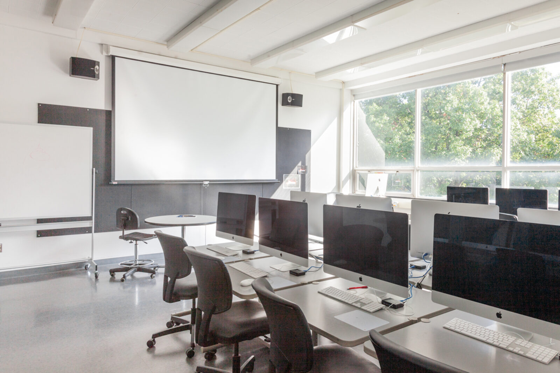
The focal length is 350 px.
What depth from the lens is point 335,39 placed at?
4.80 metres

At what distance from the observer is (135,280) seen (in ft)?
14.4

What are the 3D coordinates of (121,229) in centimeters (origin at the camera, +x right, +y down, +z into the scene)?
(-213, 58, 468)

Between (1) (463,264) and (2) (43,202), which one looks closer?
(1) (463,264)

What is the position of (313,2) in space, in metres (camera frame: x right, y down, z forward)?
(0.37, -2.09, 3.95)

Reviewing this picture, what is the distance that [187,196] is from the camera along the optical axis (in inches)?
222

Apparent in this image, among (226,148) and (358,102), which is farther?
(358,102)

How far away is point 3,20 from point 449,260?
18.0ft

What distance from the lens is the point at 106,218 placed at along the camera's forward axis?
498cm

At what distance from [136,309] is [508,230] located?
3.27 m

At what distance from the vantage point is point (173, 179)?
5.46 metres

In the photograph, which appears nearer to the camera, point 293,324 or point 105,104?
point 293,324

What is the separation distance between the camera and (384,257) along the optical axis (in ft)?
6.08

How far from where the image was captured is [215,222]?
4594 millimetres

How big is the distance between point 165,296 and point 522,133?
17.7 ft

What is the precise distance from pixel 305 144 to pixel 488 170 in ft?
10.7

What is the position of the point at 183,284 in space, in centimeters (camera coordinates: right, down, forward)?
(-76, 78, 277)

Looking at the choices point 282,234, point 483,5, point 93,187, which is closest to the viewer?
point 282,234

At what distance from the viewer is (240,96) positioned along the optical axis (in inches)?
242

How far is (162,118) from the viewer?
5352 mm

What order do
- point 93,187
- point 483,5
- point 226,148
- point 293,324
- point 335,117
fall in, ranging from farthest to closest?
point 335,117, point 226,148, point 93,187, point 483,5, point 293,324

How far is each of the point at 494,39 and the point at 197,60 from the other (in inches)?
176

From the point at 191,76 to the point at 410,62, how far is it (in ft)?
12.3
